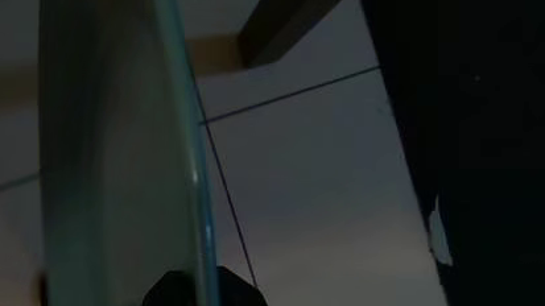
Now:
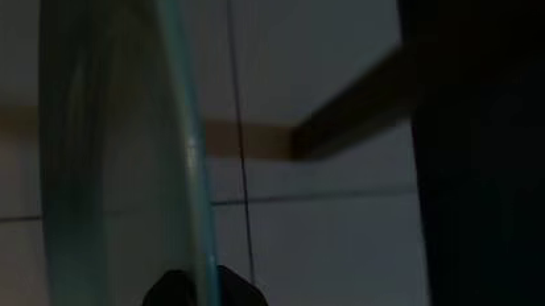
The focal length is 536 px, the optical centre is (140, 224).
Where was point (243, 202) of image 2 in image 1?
[203, 123]
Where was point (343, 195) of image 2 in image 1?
[303, 92]
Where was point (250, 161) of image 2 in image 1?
[202, 80]
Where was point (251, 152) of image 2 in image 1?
[201, 71]
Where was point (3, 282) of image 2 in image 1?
out of view
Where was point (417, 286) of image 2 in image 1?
[396, 167]
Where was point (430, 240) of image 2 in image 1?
[400, 117]
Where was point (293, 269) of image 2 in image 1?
[268, 179]
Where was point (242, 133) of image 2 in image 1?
[186, 53]
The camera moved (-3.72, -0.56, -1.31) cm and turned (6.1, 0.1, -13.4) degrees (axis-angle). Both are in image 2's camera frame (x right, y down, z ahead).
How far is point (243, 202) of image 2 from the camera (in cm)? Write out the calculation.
In image 1: (203, 123)
Lens distortion: small
Without the rotation = (203, 123) rotated by (-6.1, -0.1, 13.4) degrees = (216, 198)
Parallax in x = 216 - 243 = -27 px
Pixels from centre = 216 - 140 = 76 px
Depth = (focal length * move right - pixels from centre * move ahead) / parallax = (536 * (-3.72) - 76 * (-1.31)) / (-27) = (-1993.92 - (-99.56)) / (-27) = -1894.36 / (-27) = 70.2 cm
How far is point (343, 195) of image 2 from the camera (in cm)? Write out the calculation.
In image 1: (303, 92)
Lens distortion: small
Without the rotation = (303, 92) rotated by (-6.1, -0.1, 13.4) degrees = (318, 191)
Parallax in x = 318 - 343 = -25 px
Pixels from centre = 318 - 140 = 178 px
Depth = (focal length * move right - pixels from centre * move ahead) / parallax = (536 * (-3.72) - 178 * (-1.31)) / (-25) = (-1993.92 - (-233.18)) / (-25) = -1760.74 / (-25) = 70.4 cm
